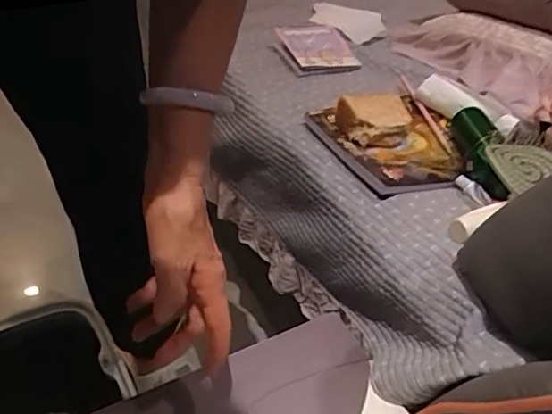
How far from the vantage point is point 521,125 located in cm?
67.0

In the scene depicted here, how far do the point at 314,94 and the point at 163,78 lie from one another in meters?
0.360

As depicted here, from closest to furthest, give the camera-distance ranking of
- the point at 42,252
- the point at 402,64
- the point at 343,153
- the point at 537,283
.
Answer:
the point at 537,283
the point at 343,153
the point at 402,64
the point at 42,252

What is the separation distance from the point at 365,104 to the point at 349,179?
94 millimetres

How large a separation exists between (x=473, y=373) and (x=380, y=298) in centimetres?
13.6

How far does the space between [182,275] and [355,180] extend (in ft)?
0.914

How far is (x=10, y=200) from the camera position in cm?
117.8

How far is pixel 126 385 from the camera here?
2.048 feet

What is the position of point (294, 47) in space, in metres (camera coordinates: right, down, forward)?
(0.027, -0.232, 0.804)

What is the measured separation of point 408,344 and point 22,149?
988mm

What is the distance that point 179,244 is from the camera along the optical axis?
38.6cm

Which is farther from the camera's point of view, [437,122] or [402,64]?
[402,64]

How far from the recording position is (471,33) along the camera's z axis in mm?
802

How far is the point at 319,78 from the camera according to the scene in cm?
77.4

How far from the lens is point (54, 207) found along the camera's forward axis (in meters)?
1.206

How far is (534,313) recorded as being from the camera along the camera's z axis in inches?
16.23

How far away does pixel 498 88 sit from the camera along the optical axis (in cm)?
69.1

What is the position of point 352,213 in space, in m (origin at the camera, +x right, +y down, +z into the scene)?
(0.082, 0.007, 0.591)

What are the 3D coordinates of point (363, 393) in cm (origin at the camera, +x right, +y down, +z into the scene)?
(8.0, 17.1, 50.8)

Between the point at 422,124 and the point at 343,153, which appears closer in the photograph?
the point at 343,153

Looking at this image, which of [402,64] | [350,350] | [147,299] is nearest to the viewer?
[147,299]

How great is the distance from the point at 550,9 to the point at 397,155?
0.285 m

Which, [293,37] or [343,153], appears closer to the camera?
[343,153]
